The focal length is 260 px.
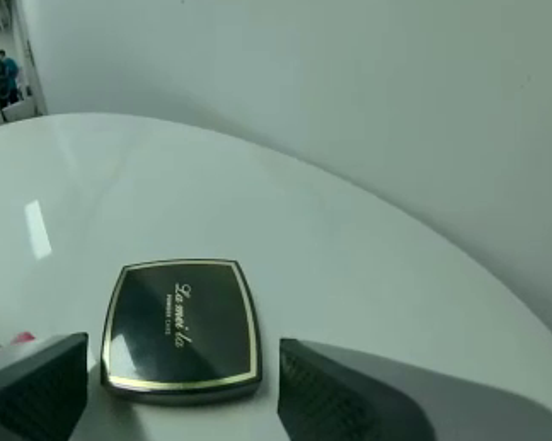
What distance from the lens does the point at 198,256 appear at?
0.508 feet

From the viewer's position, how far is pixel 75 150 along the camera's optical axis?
0.25 meters

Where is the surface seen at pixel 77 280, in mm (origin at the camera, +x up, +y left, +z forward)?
(-37, 114, 119)

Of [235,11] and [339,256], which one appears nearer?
[339,256]

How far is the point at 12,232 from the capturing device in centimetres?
13.1

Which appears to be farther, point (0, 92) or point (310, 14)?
point (0, 92)

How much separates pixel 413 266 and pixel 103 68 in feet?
2.54

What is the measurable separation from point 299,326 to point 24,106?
4.33 metres

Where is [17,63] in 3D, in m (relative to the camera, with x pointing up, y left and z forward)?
(2.374, 3.477, 2.092)

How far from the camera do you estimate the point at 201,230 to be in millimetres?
173

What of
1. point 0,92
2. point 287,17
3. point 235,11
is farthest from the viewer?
point 0,92

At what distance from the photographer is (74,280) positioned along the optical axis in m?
0.12

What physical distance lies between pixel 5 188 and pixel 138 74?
0.37 metres

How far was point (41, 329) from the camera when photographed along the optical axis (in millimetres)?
90

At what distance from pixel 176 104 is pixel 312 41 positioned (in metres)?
0.26

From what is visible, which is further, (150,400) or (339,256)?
(339,256)

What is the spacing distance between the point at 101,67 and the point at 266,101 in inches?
23.04

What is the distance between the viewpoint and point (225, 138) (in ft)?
1.00

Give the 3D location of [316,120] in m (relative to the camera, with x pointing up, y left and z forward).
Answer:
(0.097, -0.042, 0.253)

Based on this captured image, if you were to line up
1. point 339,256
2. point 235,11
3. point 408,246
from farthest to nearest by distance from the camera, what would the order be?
point 235,11 → point 408,246 → point 339,256

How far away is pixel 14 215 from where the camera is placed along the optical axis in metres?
0.14

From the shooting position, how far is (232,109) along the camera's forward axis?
314 mm

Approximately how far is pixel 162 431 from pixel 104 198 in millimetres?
180
